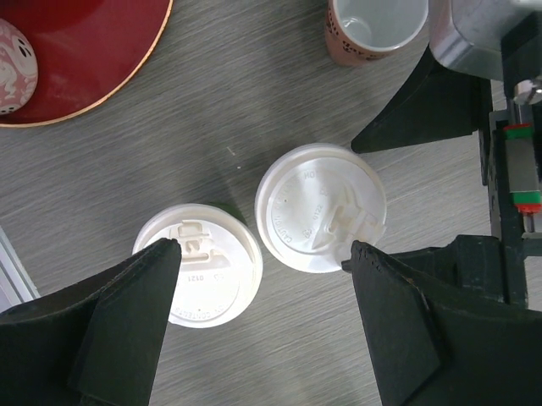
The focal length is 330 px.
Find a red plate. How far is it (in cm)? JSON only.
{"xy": [91, 44], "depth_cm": 30.5}
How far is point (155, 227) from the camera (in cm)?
21.9
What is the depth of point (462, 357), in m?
0.064
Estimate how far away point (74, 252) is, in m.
0.337
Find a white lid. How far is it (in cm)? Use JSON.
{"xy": [320, 198], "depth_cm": 21.9}
